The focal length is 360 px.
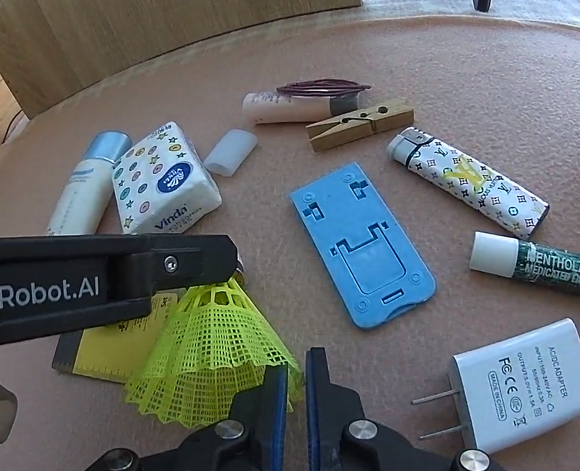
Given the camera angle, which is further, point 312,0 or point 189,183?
point 312,0

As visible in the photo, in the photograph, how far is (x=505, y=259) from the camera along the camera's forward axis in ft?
0.390

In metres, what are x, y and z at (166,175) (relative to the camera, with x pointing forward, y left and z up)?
(0.183, 0.066, 0.033)

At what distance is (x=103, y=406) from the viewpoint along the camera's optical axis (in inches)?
6.08

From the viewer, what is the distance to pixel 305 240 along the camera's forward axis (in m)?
0.167

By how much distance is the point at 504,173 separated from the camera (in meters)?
0.152

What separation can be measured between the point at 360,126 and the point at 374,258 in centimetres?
7.8

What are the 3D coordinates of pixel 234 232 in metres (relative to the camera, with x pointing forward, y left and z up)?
(0.184, 0.029, 0.001)

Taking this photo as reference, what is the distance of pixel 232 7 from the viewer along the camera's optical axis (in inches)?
12.44

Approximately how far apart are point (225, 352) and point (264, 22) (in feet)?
1.102

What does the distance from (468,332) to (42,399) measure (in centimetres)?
24.1

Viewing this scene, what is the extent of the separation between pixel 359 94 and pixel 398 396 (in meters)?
0.159

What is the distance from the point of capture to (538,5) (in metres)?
0.231

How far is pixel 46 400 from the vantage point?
16.8cm

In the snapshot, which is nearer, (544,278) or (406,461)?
(406,461)

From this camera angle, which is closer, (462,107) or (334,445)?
(334,445)

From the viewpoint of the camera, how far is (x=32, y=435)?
0.158 meters
